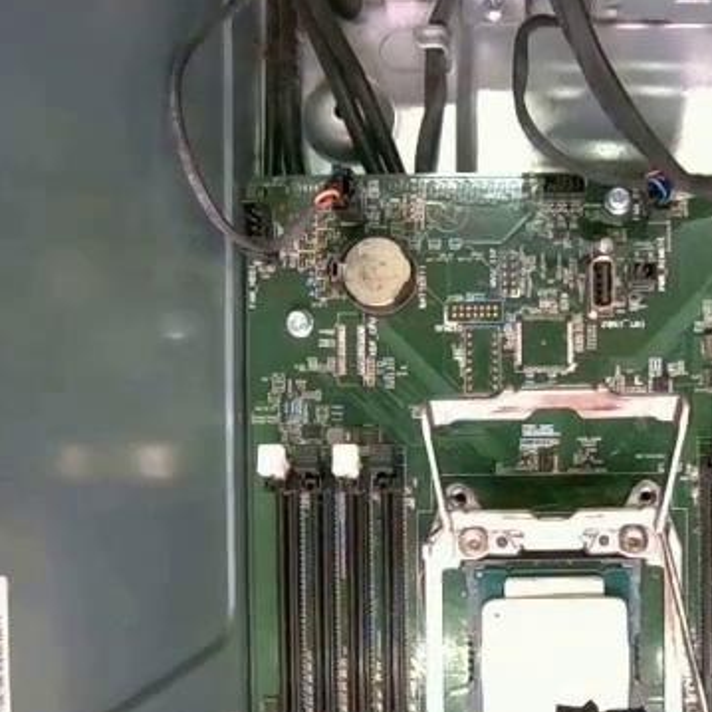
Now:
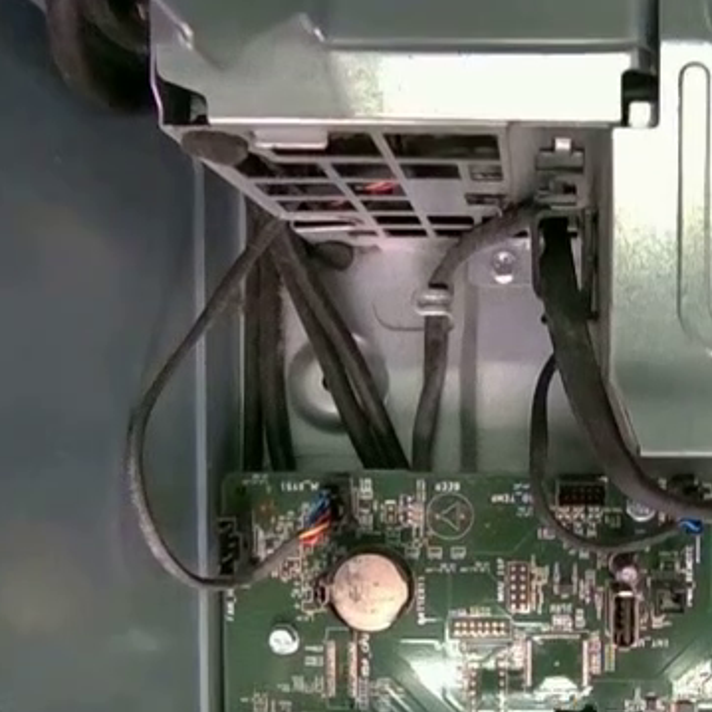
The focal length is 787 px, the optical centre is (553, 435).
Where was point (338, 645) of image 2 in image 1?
[348, 328]
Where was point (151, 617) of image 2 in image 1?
[186, 252]
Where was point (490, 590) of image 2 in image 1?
[484, 276]
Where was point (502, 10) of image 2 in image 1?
out of view
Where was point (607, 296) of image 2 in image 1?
out of view
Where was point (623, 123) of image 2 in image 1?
out of view
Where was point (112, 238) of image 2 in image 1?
out of view
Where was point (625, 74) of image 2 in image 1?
out of view
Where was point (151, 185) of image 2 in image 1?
out of view
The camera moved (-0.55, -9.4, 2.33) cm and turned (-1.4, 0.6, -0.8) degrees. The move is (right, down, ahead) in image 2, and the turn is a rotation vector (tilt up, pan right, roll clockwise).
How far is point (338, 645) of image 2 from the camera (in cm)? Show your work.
Same point in image 1: (348, 328)
Lens distortion: small
Without the rotation = (348, 328) rotated by (1.4, -0.6, 0.8) degrees = (340, 305)
Disparity in y = 305 - 645 = -340 px
Pixels from centre = 305 - 435 = -130 px
Depth = (focal length * move down - pixels from centre * move ahead) / disparity = (787 * (-9.4) - (-130) * 2.33) / (-340) = (-7397.8 - (-302.9)) / (-340) = -7094.9 / (-340) = 20.9 cm
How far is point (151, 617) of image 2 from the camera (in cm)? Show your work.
Same point in image 1: (186, 252)
Lens distortion: small
Without the rotation = (186, 252) rotated by (1.4, -0.6, 0.8) degrees = (176, 225)
Disparity in y = 225 - 617 = -392 px
Pixels from centre = 225 - 435 = -210 px
Depth = (focal length * move down - pixels from centre * move ahead) / disparity = (787 * (-9.4) - (-210) * 2.33) / (-392) = (-7397.8 - (-489.3)) / (-392) = -6908.5 / (-392) = 17.6 cm
